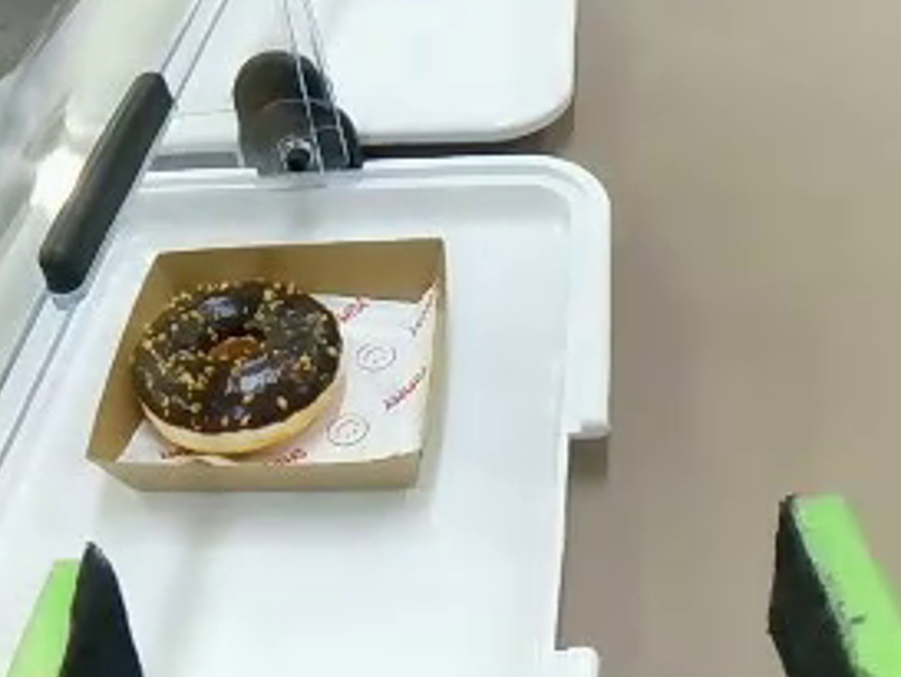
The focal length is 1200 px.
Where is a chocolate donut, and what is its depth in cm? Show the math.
Pixel: (235, 368)
Endpoints: (133, 368), (341, 368)
Size in the image = 341 − 133 = 208 px
Real size ≈ 9.1 cm
Depth = focal length × real size / size in the image = 1200 × 9.1 / 208 = 52.5 cm
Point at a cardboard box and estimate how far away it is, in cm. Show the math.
Pixel: (391, 272)
Endpoints: (113, 364), (443, 364)
Size in the image = 443 − 113 = 330 px
Real size ≈ 14.7 cm
Depth = focal length × real size / size in the image = 1200 × 14.7 / 330 = 53.5 cm
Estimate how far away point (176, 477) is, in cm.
48.3
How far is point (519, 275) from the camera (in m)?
0.56
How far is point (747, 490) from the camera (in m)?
0.46
